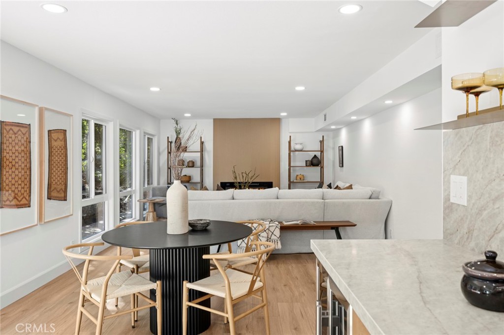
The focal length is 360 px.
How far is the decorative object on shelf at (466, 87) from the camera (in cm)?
136.0
